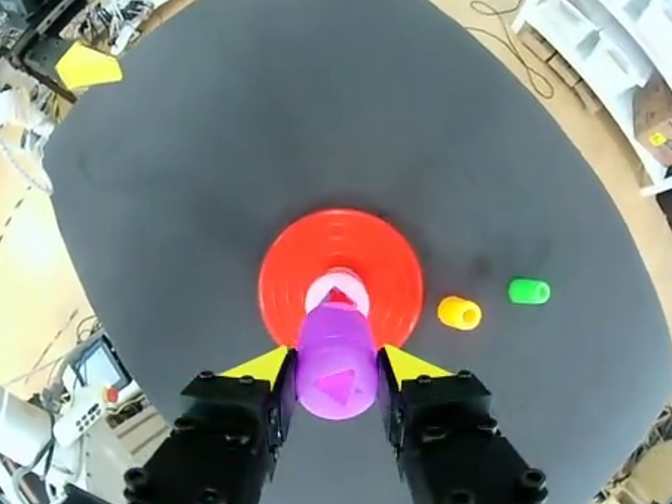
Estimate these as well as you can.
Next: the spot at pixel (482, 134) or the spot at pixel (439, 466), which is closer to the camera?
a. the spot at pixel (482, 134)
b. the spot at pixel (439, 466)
b
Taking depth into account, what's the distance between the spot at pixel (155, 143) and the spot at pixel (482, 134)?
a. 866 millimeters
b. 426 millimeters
b
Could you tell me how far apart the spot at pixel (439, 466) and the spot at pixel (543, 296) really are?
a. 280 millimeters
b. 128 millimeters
a
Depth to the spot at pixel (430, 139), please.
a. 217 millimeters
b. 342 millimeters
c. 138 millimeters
b
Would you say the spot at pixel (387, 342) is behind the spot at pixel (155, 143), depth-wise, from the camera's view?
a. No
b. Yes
a
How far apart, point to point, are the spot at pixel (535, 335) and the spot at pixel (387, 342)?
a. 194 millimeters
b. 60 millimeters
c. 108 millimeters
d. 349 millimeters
a
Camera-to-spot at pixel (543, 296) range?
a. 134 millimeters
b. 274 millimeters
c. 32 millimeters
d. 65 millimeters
b
